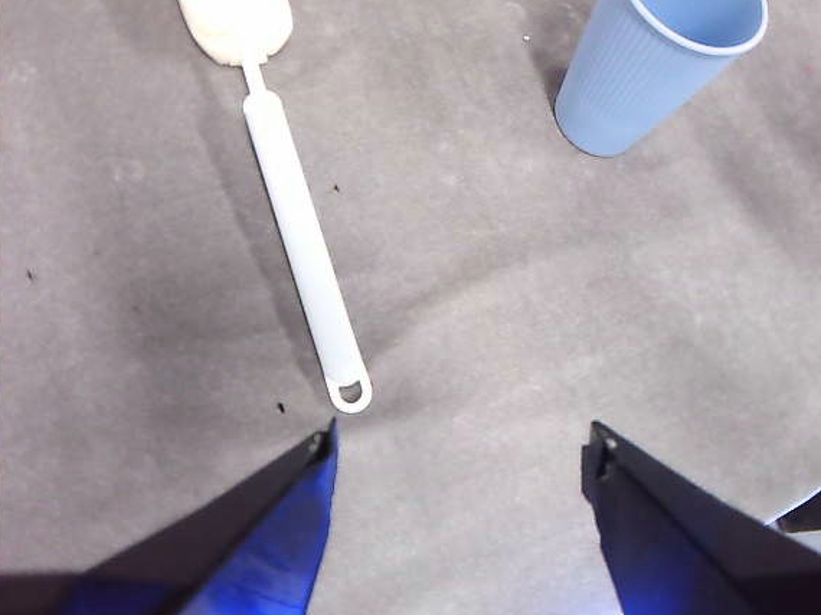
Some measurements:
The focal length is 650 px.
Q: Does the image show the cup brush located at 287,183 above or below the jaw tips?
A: above
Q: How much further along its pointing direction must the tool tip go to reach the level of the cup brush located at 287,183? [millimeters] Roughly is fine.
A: 216
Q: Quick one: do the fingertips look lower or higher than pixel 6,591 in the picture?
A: higher
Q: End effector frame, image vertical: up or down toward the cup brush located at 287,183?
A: up
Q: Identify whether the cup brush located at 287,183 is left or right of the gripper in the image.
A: left
